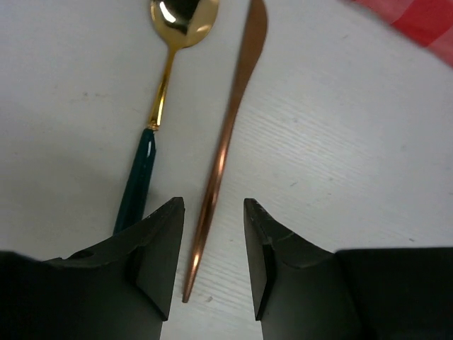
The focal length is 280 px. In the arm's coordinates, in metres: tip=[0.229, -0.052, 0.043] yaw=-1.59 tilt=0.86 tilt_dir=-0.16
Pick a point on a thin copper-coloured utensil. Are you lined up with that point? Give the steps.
Thin copper-coloured utensil: pixel (255, 30)
Spot straight below the gripper: (211, 195)
Gap right in the picture ≈ 0.031 m
Gap up in the picture ≈ 0.110 m
Picture right, in the arm's axes = (cos(yaw), sin(yaw)) = (cos(-1.59), sin(-1.59)) = (-0.019, -1.000)
Picture up, in the arm's axes = (-sin(yaw), cos(yaw)) = (1.000, -0.019)
Move = gap right · picture right + gap up · picture up = 0.031 · (-0.019, -1.000) + 0.110 · (1.000, -0.019) = (0.109, -0.033) m
Goal = tip + move = (0.229, -0.052) + (0.109, -0.033) = (0.338, -0.085) m
Distance to move = √(0.109² + (-0.033)²) = 0.114 m
Lined up (within 0.02 m)? 0.114 ≥ 0.02, so no
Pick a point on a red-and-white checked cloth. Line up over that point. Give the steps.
Red-and-white checked cloth: pixel (425, 20)
Spot straight below the gripper: (211, 195)
Gap right in the picture ≈ 0.146 m
Gap up in the picture ≈ 0.117 m
Picture right, in the arm's axes = (cos(yaw), sin(yaw)) = (cos(-1.59), sin(-1.59)) = (-0.019, -1.000)
Picture up, in the arm's axes = (-sin(yaw), cos(yaw)) = (1.000, -0.019)
Move = gap right · picture right + gap up · picture up = 0.146 · (-0.019, -1.000) + 0.117 · (1.000, -0.019) = (0.114, -0.148) m
Goal = tip + move = (0.229, -0.052) + (0.114, -0.148) = (0.343, -0.200) m
Distance to move = √(0.114² + (-0.148)²) = 0.187 m
Lined up already (within 0.02 m)? 0.187 ≥ 0.02, so no
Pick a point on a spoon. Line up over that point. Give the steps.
Spoon: pixel (182, 21)
Spot straight below the gripper: (211, 195)
Gap right in the picture ≈ -0.017 m
Gap up in the picture ≈ 0.109 m
Picture right, in the arm's axes = (cos(yaw), sin(yaw)) = (cos(-1.59), sin(-1.59)) = (-0.019, -1.000)
Picture up, in the arm's axes = (-sin(yaw), cos(yaw)) = (1.000, -0.019)
Move = gap right · picture right + gap up · picture up = -0.017 · (-0.019, -1.000) + 0.109 · (1.000, -0.019) = (0.109, 0.015) m
Goal = tip + move = (0.229, -0.052) + (0.109, 0.015) = (0.338, -0.037) m
Distance to move = √(0.109² + 0.015²) = 0.110 m
Lined up already (within 0.02 m)? 0.110 ≥ 0.02, so no
